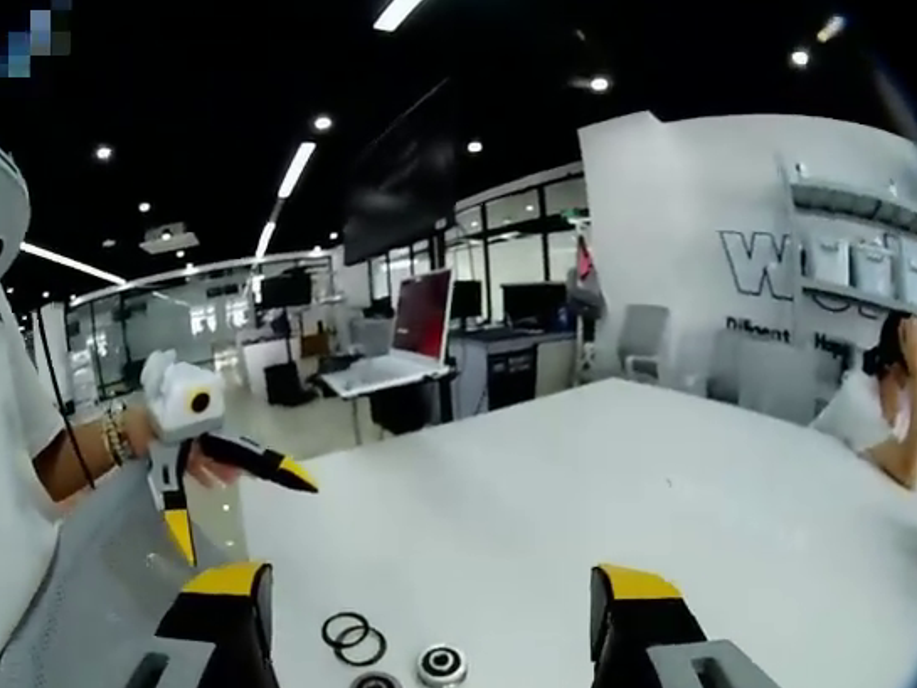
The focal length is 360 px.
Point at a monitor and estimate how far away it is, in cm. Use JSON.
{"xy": [423, 308], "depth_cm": 89.4}
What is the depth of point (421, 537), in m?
0.421
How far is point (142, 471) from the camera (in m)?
0.257
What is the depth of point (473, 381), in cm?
229.4
